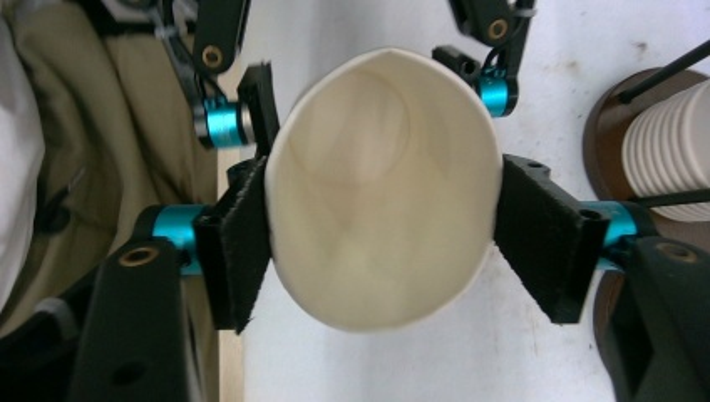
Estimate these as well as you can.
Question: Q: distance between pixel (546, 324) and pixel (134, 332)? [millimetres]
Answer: 219 millimetres

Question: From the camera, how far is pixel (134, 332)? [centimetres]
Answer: 5.2 centimetres

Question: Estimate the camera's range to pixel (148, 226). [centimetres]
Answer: 7.7 centimetres

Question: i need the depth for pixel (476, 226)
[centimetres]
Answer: 10.2 centimetres

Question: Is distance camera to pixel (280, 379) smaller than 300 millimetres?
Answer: yes

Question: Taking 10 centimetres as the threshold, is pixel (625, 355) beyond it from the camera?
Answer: no

